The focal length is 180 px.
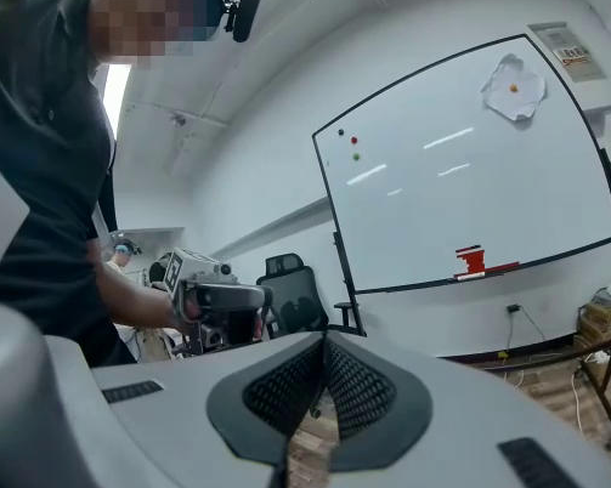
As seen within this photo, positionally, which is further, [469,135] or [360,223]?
[360,223]

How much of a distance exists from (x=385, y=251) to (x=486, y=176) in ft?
1.657

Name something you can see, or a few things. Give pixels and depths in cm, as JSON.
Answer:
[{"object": "chair", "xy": [294, 294], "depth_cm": 150.4}, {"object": "board", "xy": [462, 177], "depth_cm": 51.2}]

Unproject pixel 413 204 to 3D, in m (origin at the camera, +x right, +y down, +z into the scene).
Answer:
(0.433, -0.163, 0.655)

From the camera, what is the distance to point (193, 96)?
1.627m

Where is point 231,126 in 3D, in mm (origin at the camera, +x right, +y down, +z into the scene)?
(-1029, -1565, 2193)

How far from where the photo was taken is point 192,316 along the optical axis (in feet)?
0.780

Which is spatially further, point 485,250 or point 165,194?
point 165,194

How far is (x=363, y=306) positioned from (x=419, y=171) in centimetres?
110.4

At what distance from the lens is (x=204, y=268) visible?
272mm

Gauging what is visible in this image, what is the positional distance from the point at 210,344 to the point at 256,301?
110mm

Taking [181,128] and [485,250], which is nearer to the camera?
[485,250]

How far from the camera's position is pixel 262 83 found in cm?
172.0

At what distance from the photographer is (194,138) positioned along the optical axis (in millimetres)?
2263

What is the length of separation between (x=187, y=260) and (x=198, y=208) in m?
3.218

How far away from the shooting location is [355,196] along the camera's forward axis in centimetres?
82.9

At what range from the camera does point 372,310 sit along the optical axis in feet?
4.385

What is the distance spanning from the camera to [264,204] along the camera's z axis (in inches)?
72.93
